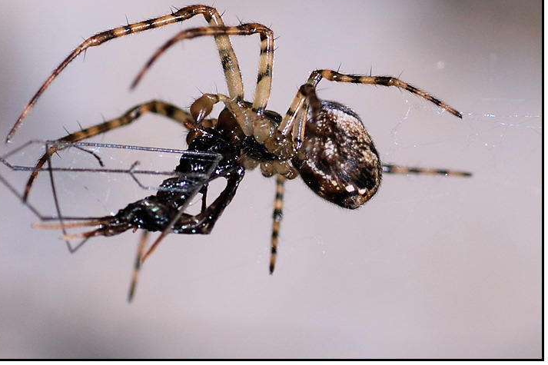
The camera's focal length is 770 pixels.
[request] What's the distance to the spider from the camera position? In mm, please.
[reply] 29 mm.
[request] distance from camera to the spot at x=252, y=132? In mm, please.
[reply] 29 mm.
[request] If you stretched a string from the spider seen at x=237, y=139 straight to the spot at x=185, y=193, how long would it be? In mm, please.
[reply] 4 mm.
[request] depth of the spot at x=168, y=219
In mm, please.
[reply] 25 mm.
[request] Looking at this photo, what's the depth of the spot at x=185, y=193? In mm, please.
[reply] 26 mm.
